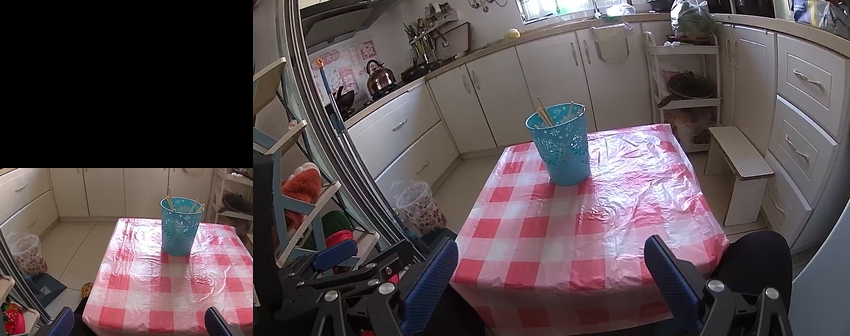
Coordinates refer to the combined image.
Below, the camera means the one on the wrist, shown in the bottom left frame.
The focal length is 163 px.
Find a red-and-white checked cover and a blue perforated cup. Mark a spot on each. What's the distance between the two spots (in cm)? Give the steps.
Red-and-white checked cover: at (179, 286), depth ≈ 42.1 cm
Blue perforated cup: at (181, 226), depth ≈ 43.3 cm
Offset in the image plane ≈ 16.6 cm
Depth offset = 43.3 - 42.1 = 1.2 cm
Distance = √(offset in the image plane² + depth offset²) = √(16.6² + 1.2²) = 16.6 cm
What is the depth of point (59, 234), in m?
1.437
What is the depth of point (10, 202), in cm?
86.6
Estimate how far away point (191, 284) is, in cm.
42.6
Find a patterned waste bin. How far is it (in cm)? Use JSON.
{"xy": [28, 255], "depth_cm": 86.0}
